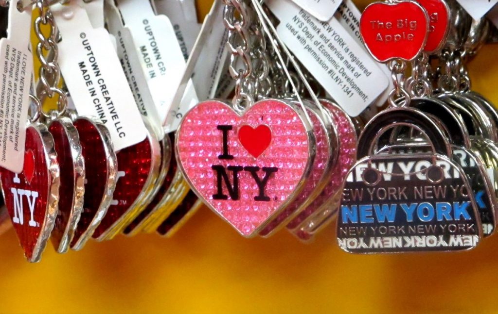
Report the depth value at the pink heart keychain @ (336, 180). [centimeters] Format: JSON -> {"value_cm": 30.2}
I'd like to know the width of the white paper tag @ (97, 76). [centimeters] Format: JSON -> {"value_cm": 1.8}
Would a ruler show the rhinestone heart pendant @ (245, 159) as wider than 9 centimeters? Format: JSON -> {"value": false}
